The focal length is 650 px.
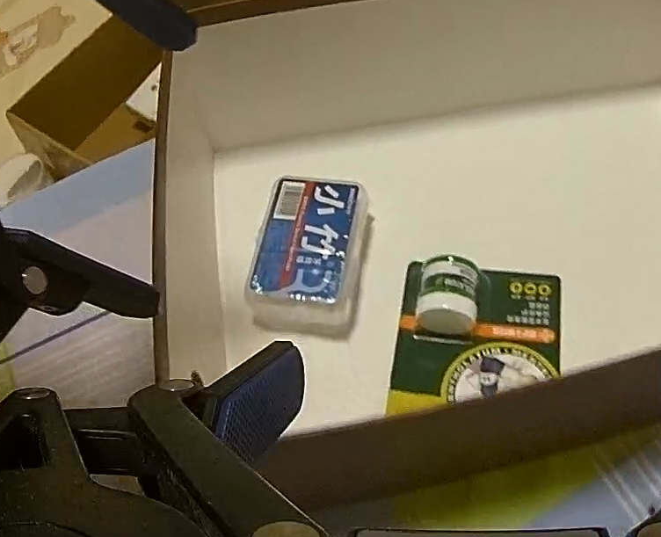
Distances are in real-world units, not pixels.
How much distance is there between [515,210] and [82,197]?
28.8cm

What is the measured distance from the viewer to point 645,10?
0.371 meters

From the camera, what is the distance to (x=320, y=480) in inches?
10.40

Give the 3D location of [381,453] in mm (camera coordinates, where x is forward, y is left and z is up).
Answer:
(245, -18, -71)

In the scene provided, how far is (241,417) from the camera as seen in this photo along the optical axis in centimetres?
11.2

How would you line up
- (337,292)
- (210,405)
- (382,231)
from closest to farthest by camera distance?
1. (210,405)
2. (337,292)
3. (382,231)

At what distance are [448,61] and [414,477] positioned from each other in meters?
0.253

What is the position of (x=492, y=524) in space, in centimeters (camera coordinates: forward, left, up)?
(29.7, -7.3, -12.6)

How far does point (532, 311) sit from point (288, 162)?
184 mm

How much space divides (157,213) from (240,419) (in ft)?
0.596

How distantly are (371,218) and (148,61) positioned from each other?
60.8 centimetres

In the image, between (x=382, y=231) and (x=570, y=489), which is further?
(x=382, y=231)

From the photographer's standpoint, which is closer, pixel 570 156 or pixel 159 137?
pixel 159 137

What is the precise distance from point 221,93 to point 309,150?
0.240ft

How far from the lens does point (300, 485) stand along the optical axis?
0.267 metres

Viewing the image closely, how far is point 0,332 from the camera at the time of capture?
15.1 centimetres

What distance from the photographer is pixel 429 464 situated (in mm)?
274

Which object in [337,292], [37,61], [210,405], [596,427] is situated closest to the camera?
[210,405]

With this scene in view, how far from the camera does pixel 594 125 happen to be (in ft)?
1.372

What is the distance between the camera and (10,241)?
152mm

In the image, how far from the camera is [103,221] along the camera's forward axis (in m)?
0.415

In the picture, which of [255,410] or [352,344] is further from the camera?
[352,344]

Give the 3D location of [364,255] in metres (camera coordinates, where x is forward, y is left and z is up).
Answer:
(0.386, -0.020, 0.008)
